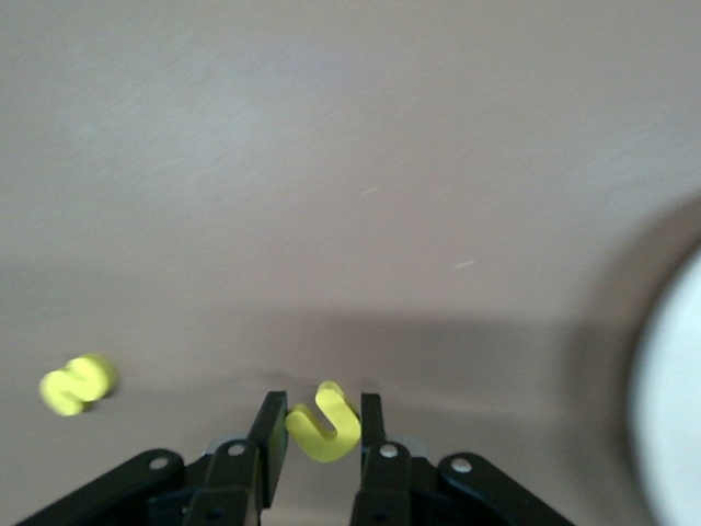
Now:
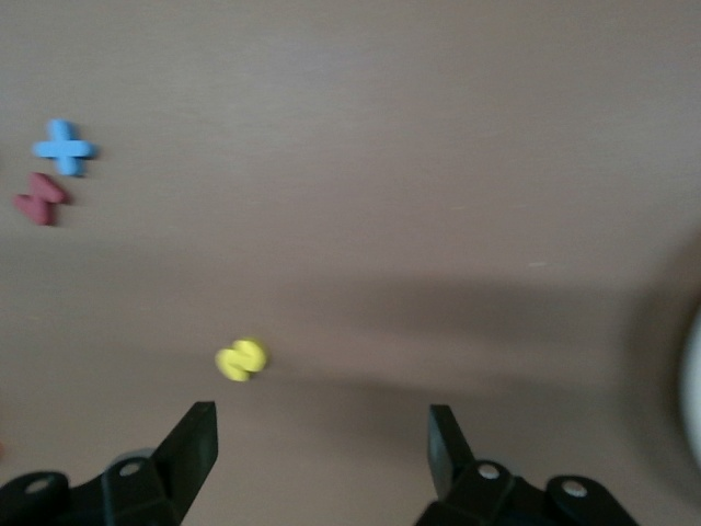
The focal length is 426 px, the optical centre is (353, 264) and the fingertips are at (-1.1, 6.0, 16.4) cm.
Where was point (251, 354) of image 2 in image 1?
[90, 377]
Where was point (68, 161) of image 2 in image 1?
out of view
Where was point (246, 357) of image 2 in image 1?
[83, 382]
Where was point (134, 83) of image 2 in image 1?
out of view
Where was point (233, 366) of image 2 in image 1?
[64, 395]
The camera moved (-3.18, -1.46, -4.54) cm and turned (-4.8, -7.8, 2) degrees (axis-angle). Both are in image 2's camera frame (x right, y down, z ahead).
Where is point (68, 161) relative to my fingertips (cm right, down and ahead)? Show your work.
In image 1: out of view, so can't triangulate
Depth by eye ≈ 23.5 cm
Right of the camera ≈ -15.9 cm
Down from the camera ≈ -5.8 cm
Offset = (right, down, depth) − fingertips = (-15.9, -5.8, 23.5) − (-1.1, 6.0, 16.4) = (-14.8, -11.8, 7.1) cm
If I closed now, would that point be between the fingertips? no
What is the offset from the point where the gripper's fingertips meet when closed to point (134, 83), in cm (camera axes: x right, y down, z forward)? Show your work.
In image 1: out of view, so can't triangulate
Depth by eye ≈ 23.3 cm
Right of the camera ≈ -12.2 cm
Down from the camera ≈ -10.0 cm
Offset = (right, down, depth) − fingertips = (-12.2, -10.0, 23.3) − (-1.1, 6.0, 16.4) = (-11.1, -16.0, 6.9) cm
If I closed now, would that point be between the fingertips? no
